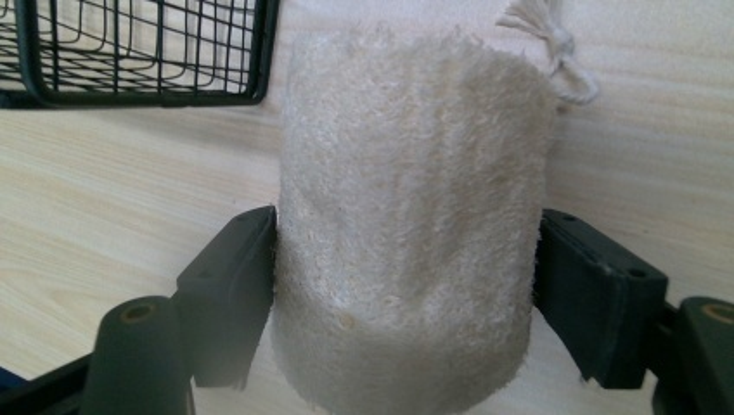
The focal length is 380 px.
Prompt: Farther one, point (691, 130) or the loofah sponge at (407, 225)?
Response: Point (691, 130).

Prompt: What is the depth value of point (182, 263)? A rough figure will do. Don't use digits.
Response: Seventeen centimetres.

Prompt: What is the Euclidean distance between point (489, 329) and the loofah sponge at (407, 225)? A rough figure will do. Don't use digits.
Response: Three centimetres.

